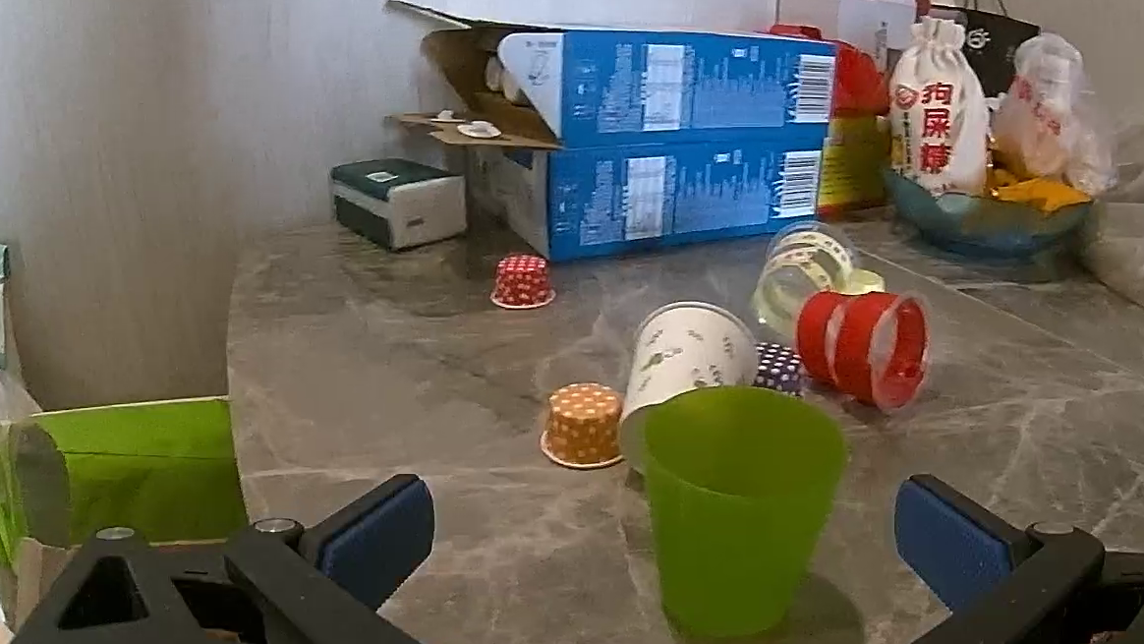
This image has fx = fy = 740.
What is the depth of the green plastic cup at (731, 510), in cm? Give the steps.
True size ~ 6.5 cm
Endpoints: (651, 517), (832, 503)
Size in the image = sqrt((832 - 651)**2 + (517 - 503)**2) = 182 px
Depth = focal length * true size / size in the image = 740 * 6.5 / 182 = 26.4 cm
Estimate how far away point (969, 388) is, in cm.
47.6
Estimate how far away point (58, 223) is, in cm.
58.5
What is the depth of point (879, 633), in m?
0.277
